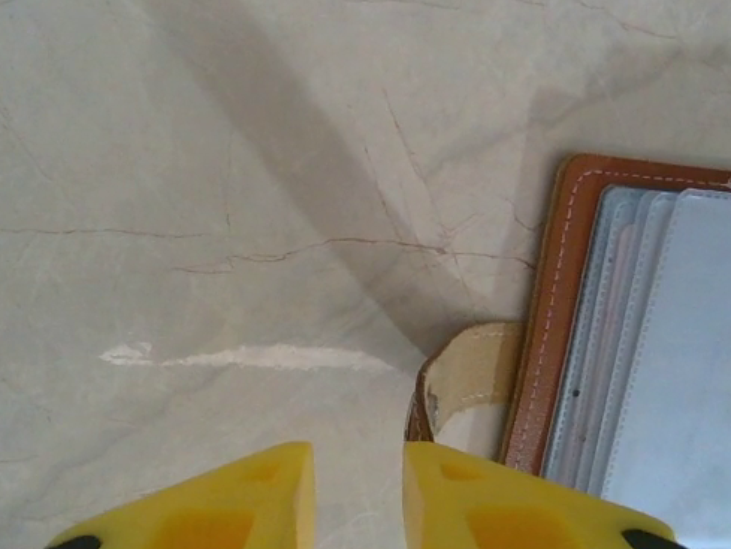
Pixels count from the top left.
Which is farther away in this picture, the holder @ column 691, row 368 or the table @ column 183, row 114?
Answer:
The holder is deeper.
